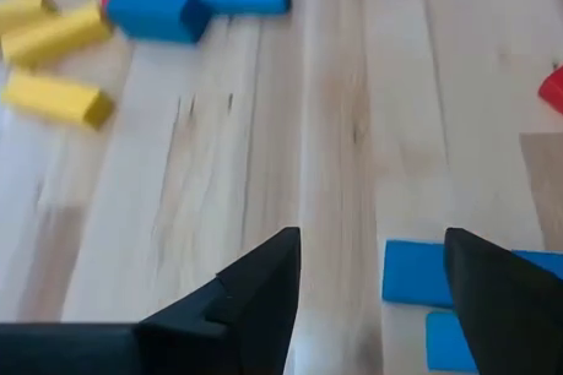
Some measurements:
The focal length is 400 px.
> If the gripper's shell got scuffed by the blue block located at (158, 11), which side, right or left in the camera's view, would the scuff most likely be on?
left
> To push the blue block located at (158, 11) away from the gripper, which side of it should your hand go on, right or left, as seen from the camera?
right
